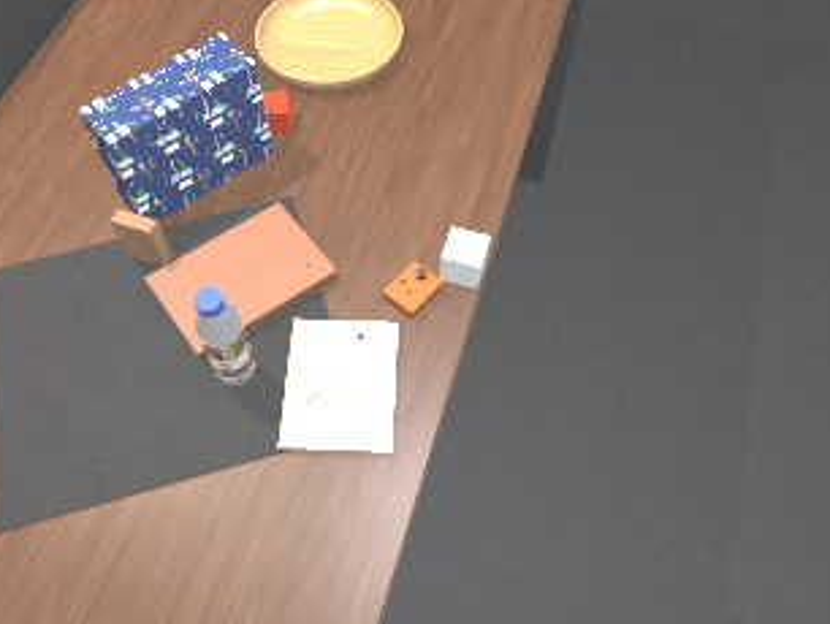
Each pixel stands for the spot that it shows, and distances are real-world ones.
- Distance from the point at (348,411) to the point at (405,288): 0.173 m
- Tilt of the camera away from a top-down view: 32 deg
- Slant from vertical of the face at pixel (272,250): 90 deg
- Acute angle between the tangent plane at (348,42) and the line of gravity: 90 deg
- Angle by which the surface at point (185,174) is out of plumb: 0 deg
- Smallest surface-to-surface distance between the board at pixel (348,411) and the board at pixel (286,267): 0.022 m
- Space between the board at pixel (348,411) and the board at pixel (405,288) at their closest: 0.017 m
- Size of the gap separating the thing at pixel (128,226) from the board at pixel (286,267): 0.011 m
